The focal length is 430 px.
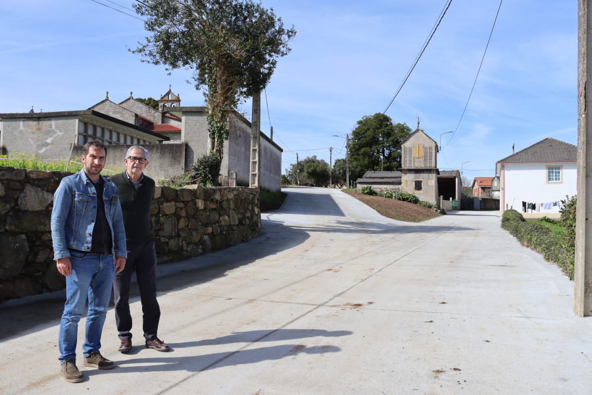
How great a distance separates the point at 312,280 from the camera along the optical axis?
756 cm

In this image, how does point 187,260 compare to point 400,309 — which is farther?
point 187,260

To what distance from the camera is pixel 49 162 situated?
31.0 feet

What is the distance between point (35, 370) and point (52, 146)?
1849 centimetres

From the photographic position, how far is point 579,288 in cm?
509

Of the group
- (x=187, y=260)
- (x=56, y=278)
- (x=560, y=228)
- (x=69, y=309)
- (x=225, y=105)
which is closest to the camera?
(x=69, y=309)

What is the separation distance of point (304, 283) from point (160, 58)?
40.9ft

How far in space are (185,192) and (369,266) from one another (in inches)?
170

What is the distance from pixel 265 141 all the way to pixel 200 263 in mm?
19888

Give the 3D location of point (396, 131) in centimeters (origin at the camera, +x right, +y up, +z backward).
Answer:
(1526, 989, -6431)

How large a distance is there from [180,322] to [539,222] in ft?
85.2

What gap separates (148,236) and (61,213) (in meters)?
0.94

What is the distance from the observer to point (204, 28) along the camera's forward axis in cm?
1518

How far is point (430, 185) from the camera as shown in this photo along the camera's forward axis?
42562mm

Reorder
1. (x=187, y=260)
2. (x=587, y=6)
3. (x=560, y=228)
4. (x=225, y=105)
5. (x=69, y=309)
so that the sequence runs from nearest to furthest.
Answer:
(x=69, y=309) → (x=587, y=6) → (x=187, y=260) → (x=225, y=105) → (x=560, y=228)

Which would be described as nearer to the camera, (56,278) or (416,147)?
(56,278)

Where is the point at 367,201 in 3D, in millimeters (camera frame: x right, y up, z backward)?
(5138, -308, -30625)

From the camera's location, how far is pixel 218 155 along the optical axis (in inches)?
613

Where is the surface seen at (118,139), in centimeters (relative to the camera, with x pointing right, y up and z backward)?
(-918, 297, -2195)

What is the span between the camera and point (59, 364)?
362 centimetres

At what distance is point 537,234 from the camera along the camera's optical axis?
38.3ft

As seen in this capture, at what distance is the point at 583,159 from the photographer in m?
5.03
